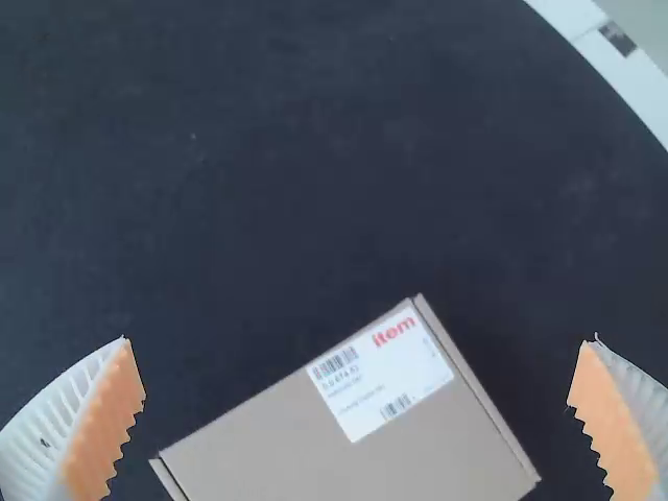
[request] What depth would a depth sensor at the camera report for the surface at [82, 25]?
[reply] Depth: 442 mm.
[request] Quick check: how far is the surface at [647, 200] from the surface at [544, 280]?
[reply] Best guess: 150 mm.
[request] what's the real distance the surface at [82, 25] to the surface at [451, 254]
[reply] approx 398 mm
